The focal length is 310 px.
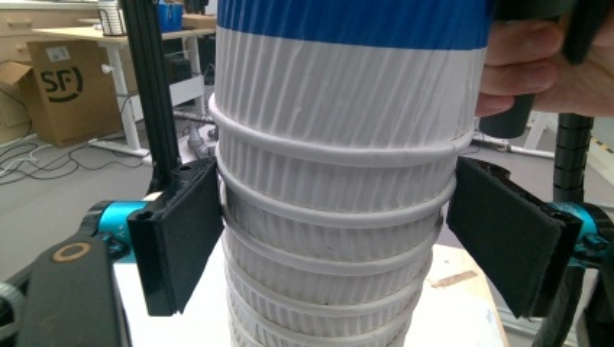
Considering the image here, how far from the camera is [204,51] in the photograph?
3593 mm

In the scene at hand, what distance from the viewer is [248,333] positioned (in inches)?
3.79

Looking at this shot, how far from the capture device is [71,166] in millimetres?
1838

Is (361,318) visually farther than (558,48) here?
No

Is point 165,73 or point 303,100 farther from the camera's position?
point 165,73

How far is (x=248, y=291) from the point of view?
9.1 centimetres

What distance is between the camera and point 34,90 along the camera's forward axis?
190.1 centimetres

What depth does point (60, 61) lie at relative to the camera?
6.232ft

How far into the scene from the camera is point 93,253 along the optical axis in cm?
6.3

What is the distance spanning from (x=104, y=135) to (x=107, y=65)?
71.3 centimetres

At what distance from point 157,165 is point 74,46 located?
132.3 centimetres

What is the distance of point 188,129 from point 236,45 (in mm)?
2267

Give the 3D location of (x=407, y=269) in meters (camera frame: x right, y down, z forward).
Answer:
(0.027, 0.026, 0.084)

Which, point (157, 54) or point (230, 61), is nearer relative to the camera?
point (230, 61)

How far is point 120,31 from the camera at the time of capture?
5.393 ft

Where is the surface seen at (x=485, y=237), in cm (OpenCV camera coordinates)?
(5.0, 1.8, 8.7)

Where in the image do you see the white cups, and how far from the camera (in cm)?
(333,180), 6.6 cm

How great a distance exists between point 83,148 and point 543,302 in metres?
2.51
